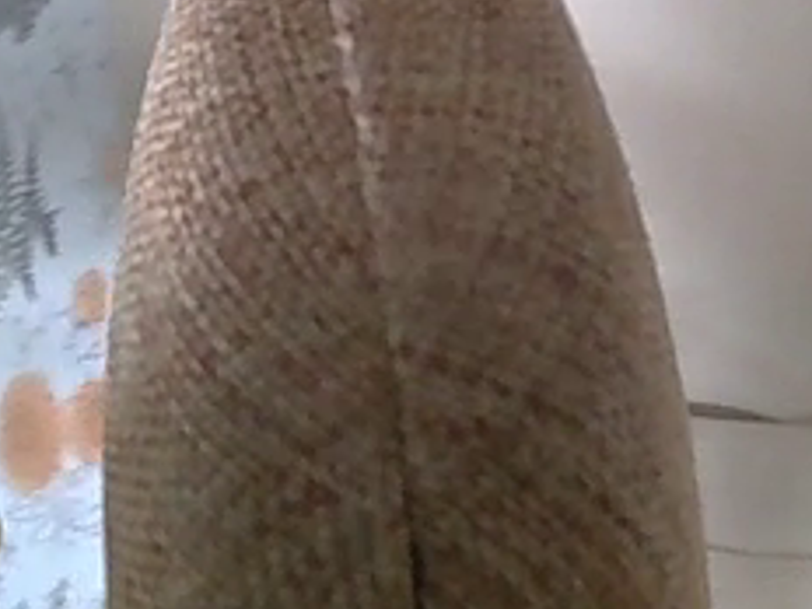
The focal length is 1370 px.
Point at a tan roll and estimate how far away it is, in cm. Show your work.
Location: (386, 393)
Edge pixels: (105, 452), (684, 410)
Size in pixels = √((684 - 105)² + (452 - 410)²) = 581 px
Physical size ≈ 2.9 cm
Distance from the camera = focal length · physical size / size in pixels = 1370 · 2.9 / 581 = 6.8 cm
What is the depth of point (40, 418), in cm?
46.1
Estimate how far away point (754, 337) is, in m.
0.215
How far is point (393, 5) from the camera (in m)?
0.070
